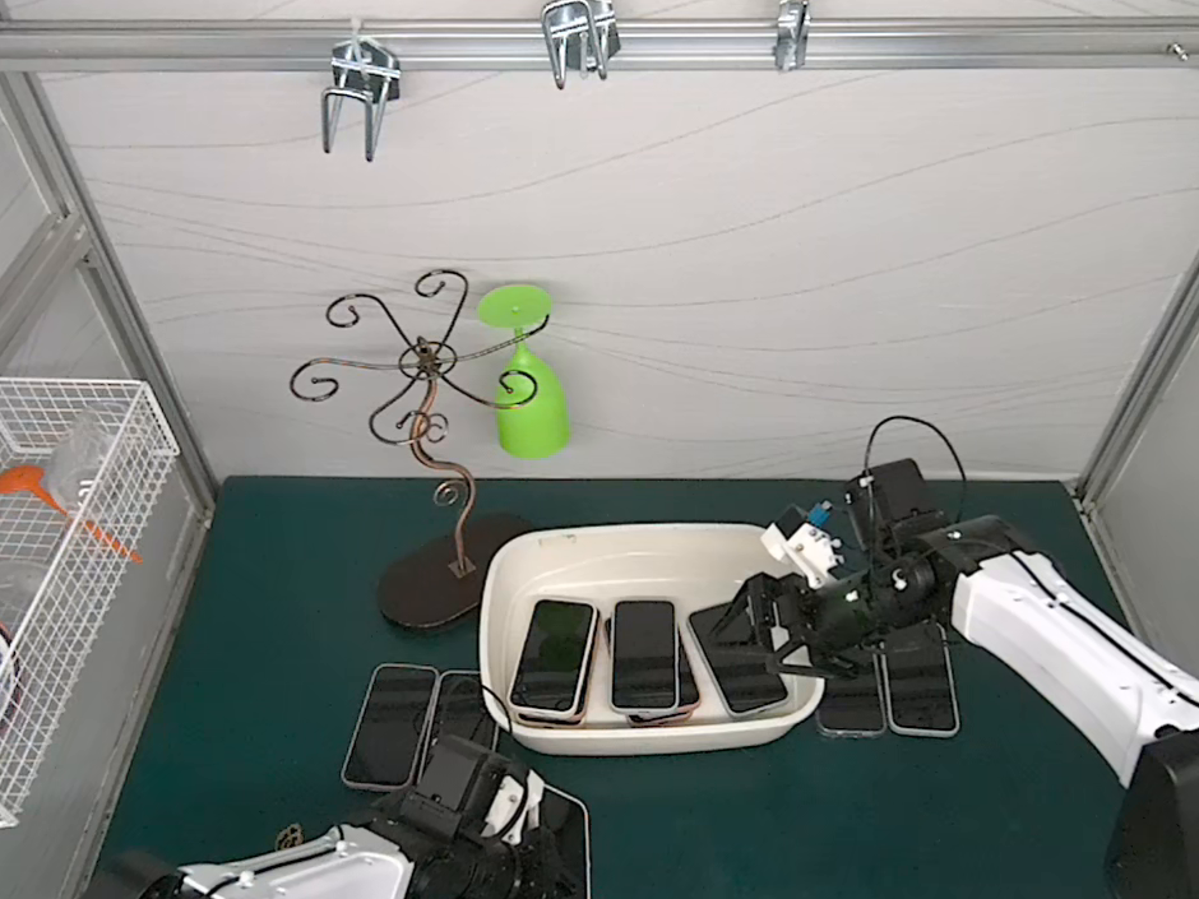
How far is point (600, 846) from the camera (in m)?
0.922
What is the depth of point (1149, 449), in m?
1.175
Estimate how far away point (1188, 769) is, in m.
0.480
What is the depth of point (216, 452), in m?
1.221
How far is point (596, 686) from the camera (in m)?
1.033
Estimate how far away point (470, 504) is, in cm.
105.9
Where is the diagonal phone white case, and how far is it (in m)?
(920, 699), 1.008 m
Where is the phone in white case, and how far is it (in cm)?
(839, 712), 101.2 cm
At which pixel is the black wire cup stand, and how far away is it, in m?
(435, 357), 0.917 m
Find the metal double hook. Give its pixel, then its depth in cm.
(359, 65), 79.9 cm
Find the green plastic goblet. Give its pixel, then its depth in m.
(533, 413), 1.017 m
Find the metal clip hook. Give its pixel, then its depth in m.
(582, 31), 0.785 m
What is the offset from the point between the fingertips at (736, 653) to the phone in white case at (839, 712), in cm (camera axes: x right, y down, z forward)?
13.0, 7.5, 14.0
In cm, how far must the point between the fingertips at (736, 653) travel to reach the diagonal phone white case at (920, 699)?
26.2
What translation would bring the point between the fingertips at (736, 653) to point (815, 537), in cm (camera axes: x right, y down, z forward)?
6.7, -10.7, -3.4
